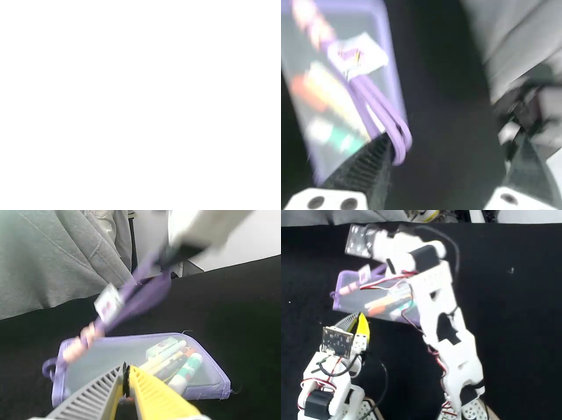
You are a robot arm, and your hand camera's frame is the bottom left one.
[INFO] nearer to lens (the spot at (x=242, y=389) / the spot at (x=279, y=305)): the spot at (x=242, y=389)
